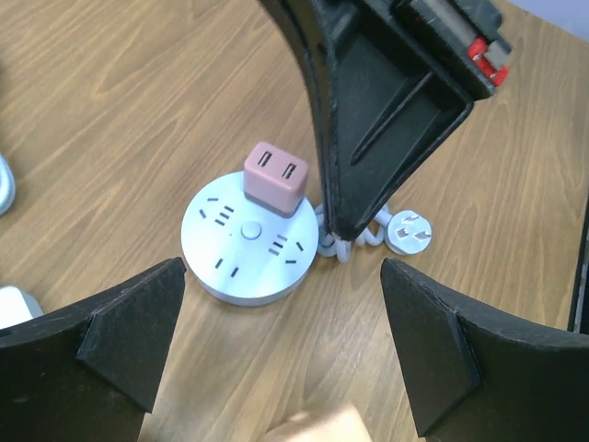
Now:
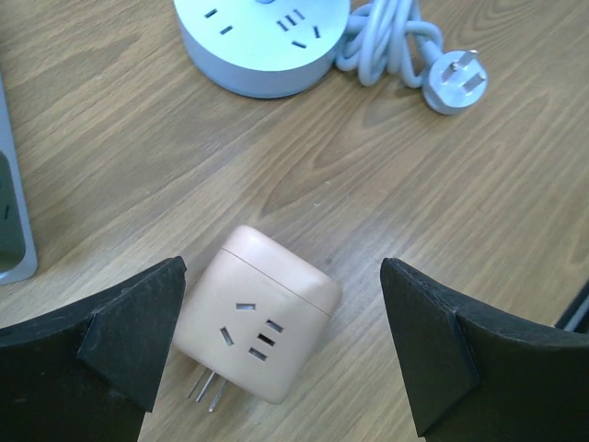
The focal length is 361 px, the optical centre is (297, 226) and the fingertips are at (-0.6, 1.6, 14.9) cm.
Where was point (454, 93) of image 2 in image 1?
[411, 242]
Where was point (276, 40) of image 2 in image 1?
[273, 265]
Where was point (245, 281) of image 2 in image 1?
out of view
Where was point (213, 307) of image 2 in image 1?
out of view
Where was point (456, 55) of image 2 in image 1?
[402, 216]
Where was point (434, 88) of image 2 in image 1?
[395, 244]
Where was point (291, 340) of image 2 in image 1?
out of view
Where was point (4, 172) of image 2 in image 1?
out of view
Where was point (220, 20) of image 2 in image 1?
[227, 266]
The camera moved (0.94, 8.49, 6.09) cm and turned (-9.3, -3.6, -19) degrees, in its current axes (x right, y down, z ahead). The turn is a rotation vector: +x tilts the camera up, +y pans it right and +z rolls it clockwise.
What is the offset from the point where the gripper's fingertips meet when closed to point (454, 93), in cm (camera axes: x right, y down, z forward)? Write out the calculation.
Match in image 1: (411, 242)
Lens distortion: small
Corrected for the turn = (411, 242) rotated by (9.3, 3.6, 19) degrees = (434, 225)
Parallax in y = 225 - 93 = 132 px
Pixels from centre = 225 - 226 = -1 px
Depth = (focal length × move down - pixels from centre × move ahead) / parallax = (361 × 8.49 - (-1) × 6.09) / 132 = (3064.89 - (-6.09)) / 132 = 3070.98 / 132 = 23.3 cm
Right of the camera = (x - centre x) × depth / focal length = (454 - 297) × 23.3 / 361 = 10.1 cm
Down from the camera = (y - centre y) × depth / focal length = (93 - 226) × 23.3 / 361 = -8.6 cm
From the fingertips = (right, down, depth) - fingertips = (10.1, -8.6, 23.3) - (-0.6, 1.6, 14.9) = (10.7, -10.2, 8.4) cm
Would closing now pinch that exact spot? no
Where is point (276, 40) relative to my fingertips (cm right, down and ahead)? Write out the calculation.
Match in image 1: (273, 265)
Lens distortion: small
Corrected for the turn = (273, 265) rotated by (9.3, 3.6, 19) degrees = (294, 201)
Parallax in y = 201 - 40 = 161 px
Pixels from centre = 201 - 226 = -25 px
Depth = (focal length × move down - pixels from centre × move ahead) / parallax = (361 × 8.49 - (-25) × 6.09) / 161 = (3064.89 - (-152.25)) / 161 = 3217.14 / 161 = 20.0 cm
Right of the camera = (x - centre x) × depth / focal length = (276 - 297) × 20.0 / 361 = -1.2 cm
Down from the camera = (y - centre y) × depth / focal length = (40 - 226) × 20.0 / 361 = -10.3 cm
From the fingertips = (right, down, depth) - fingertips = (-1.2, -10.3, 20.0) - (-0.6, 1.6, 14.9) = (-0.6, -11.9, 5.1) cm
Would closing now pinch that exact spot? no
